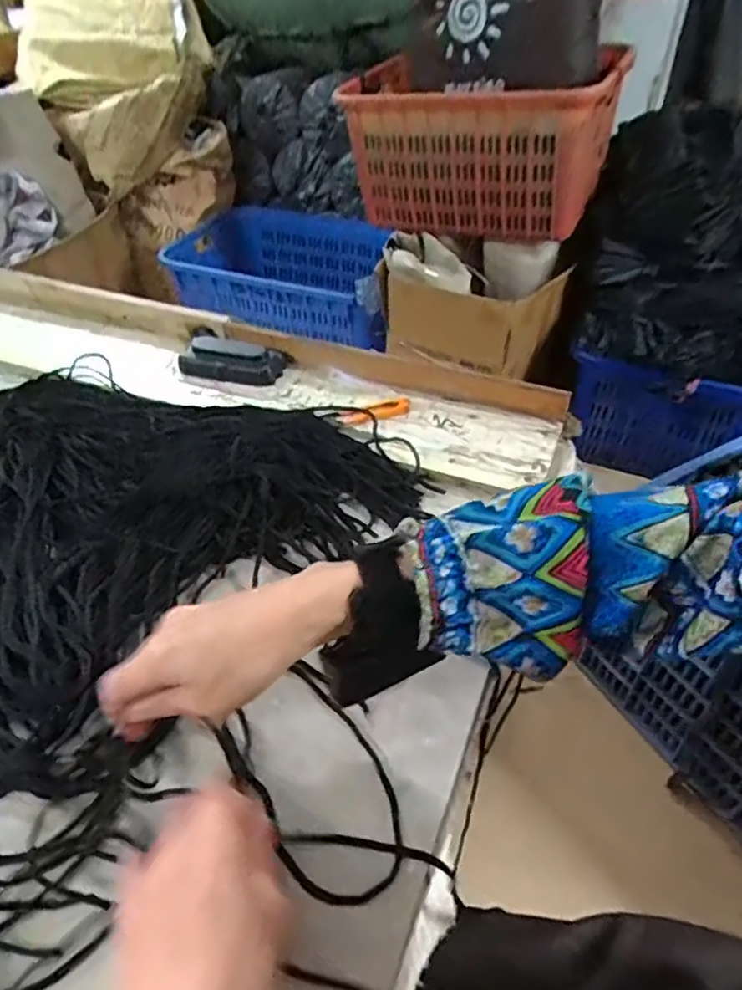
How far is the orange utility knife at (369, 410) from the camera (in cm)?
61.5
